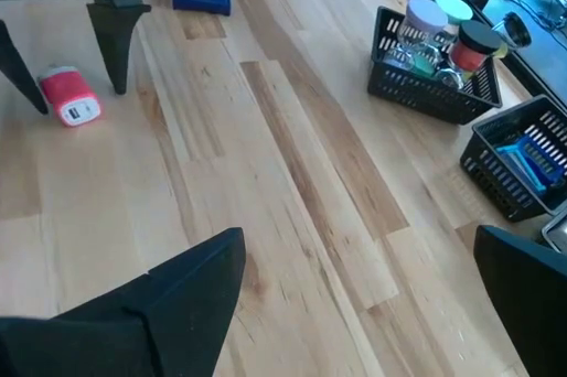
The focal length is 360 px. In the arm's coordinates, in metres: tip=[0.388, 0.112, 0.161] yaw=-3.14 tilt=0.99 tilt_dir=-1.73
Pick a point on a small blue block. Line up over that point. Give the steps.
Small blue block: at (205, 0)
Where the gripper would land: (288, 343)
Error right in the image ~ -0.126 m
Error up in the image ~ 0.343 m
Image right, in the arm's axes = (cos(yaw), sin(yaw)) = (cos(-3.14), sin(-3.14)) = (-1.000, -0.002)
Image up, in the arm's axes = (-sin(yaw), cos(yaw)) = (0.002, -1.000)
Move = error right * image right + error up * image up = -0.126 * (-1.000, -0.002) + 0.343 * (0.002, -1.000) = (0.127, -0.343) m
New position = tip + move = (0.388, 0.112) + (0.127, -0.343) = (0.515, -0.231) m
Length of the move = sqrt(0.127**2 + (-0.343)**2) = 0.366 m
Lined up before moving (within 0.02 m)? 0.366 >= 0.02, so no
